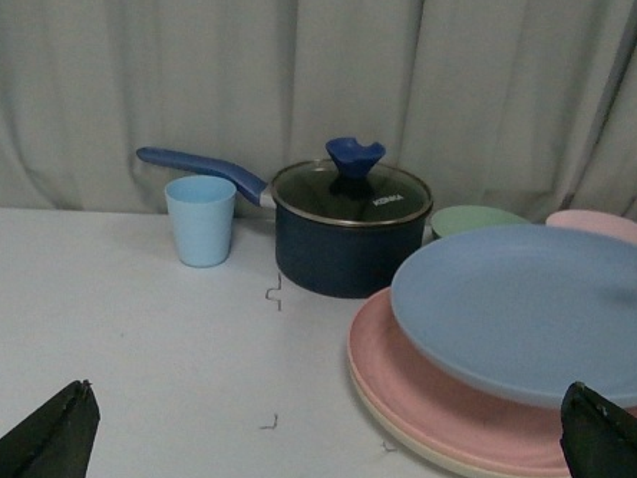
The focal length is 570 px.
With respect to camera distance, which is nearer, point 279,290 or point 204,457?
point 204,457

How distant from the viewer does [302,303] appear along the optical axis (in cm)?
57.6

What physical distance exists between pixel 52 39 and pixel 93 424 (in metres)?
0.599

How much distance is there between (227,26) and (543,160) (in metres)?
0.393

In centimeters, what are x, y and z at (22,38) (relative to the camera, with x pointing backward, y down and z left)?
(-59.6, -21.6, 31.8)

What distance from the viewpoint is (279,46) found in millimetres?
613

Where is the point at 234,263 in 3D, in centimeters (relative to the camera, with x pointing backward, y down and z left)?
(-64.1, 2.8, 9.5)

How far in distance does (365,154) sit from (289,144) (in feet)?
0.410

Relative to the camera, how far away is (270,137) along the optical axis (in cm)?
66.5

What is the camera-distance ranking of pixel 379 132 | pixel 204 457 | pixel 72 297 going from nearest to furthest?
pixel 204 457, pixel 72 297, pixel 379 132

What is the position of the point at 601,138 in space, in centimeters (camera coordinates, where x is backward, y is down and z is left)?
(-68.9, -11.4, -32.1)

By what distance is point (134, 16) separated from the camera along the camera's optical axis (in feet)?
1.940

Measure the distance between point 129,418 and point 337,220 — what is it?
255 millimetres

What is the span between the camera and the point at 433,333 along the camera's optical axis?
1.414ft

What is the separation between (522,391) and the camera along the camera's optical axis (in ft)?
1.160

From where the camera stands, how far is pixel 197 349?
1.645ft

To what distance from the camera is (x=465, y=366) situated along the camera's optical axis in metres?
0.395

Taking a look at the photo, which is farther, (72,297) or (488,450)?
(72,297)

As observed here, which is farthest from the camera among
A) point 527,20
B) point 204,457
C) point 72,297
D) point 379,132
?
point 379,132

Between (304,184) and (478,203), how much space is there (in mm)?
239

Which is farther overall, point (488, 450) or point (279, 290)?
point (279, 290)

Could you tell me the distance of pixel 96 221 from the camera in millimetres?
711

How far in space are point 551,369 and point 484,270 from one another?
4.68 inches
